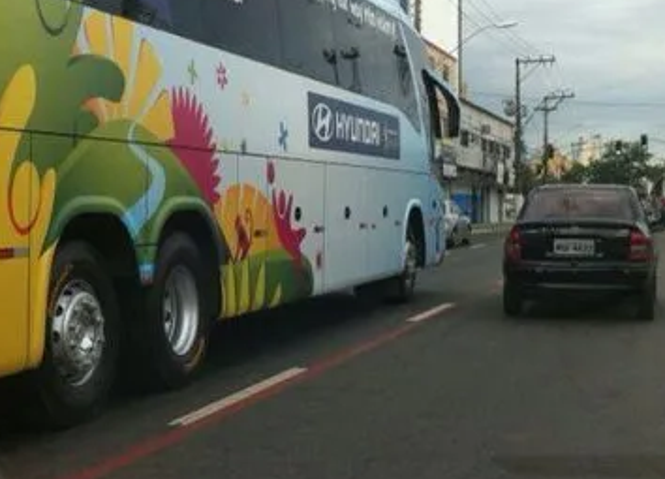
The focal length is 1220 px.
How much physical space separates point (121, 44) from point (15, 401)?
7.38 feet

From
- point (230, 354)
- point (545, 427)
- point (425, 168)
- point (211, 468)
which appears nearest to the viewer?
point (211, 468)

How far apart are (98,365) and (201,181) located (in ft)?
6.00

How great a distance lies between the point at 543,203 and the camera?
14928 mm

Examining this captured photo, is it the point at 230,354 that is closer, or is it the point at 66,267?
the point at 66,267

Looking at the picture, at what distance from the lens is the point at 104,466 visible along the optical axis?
656 centimetres

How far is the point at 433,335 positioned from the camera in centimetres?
1258

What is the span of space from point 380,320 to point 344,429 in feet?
20.6

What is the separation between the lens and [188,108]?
28.2 feet

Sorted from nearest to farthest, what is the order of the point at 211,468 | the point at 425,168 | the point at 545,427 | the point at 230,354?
the point at 211,468, the point at 545,427, the point at 230,354, the point at 425,168

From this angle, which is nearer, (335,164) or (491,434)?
(491,434)

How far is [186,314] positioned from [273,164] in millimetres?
1998

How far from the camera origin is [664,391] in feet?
30.5

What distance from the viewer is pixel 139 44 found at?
7.78 m

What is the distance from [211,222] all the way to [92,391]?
1977mm

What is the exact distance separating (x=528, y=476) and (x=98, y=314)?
2741 millimetres

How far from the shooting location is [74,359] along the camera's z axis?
286 inches

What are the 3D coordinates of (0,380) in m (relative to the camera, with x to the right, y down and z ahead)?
(-1.95, 0.83, 7.20)

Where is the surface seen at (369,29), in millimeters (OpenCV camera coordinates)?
(411, -2352, 13604)

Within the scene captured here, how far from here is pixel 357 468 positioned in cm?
664

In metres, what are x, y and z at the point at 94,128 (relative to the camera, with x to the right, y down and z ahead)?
(-1.40, -0.65, 7.14)

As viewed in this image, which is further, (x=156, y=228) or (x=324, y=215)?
(x=324, y=215)

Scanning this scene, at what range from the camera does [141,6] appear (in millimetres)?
7817
